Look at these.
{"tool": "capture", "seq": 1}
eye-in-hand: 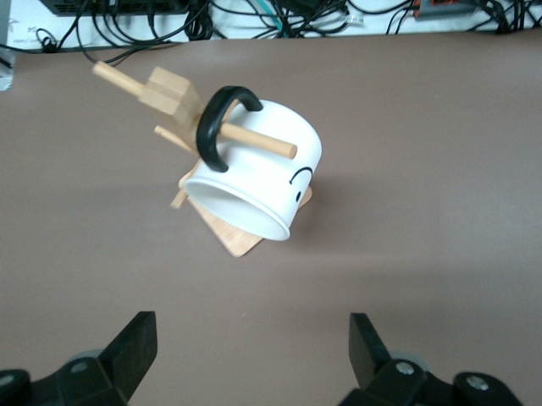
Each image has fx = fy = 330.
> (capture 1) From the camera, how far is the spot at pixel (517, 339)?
48.1 centimetres from the camera.
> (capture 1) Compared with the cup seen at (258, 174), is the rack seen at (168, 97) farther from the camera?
Nope
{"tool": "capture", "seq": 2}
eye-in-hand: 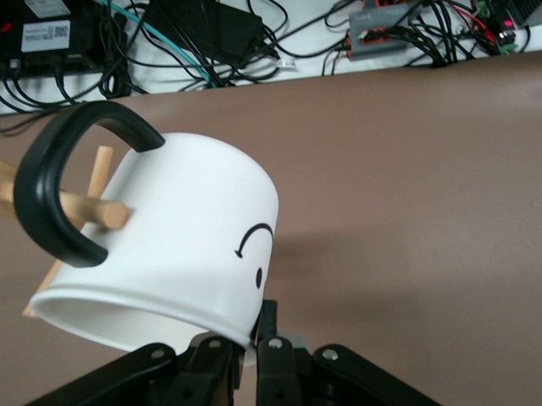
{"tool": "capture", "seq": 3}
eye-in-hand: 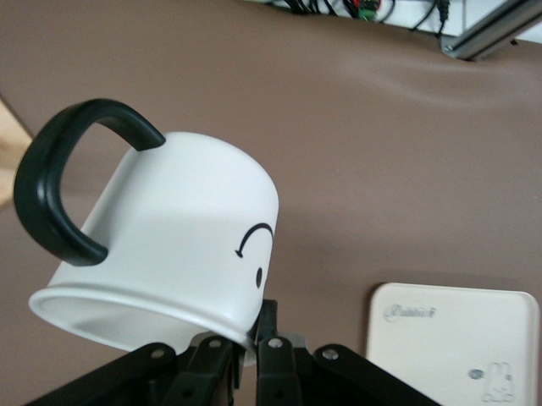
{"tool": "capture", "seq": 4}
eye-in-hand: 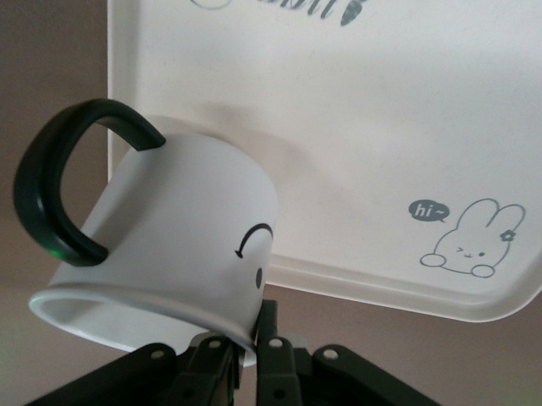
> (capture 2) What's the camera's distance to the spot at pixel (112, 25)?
Estimated at 51.4 centimetres.
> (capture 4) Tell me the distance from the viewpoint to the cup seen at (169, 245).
Estimated at 12.4 centimetres.
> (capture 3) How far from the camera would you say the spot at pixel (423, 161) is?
The spot at pixel (423, 161) sits about 53.6 centimetres away.
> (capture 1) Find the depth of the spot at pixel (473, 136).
Depth: 52.4 centimetres.
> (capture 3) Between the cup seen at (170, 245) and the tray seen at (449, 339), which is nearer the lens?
I'd say the cup.
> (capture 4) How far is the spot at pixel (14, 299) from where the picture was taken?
About 26.6 centimetres from the camera.
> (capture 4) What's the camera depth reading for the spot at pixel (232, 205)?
The depth is 15.0 centimetres.
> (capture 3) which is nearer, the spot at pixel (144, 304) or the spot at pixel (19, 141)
The spot at pixel (144, 304) sits closer.
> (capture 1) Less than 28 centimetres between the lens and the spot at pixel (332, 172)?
Nope
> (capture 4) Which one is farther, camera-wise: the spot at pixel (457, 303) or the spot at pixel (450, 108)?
I think the spot at pixel (457, 303).
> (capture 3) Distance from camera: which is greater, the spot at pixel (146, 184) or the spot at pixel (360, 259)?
It's the spot at pixel (360, 259).
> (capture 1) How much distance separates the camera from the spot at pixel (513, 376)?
About 47.5 centimetres from the camera.
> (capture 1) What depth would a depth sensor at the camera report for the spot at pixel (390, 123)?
Roughly 53.5 centimetres.
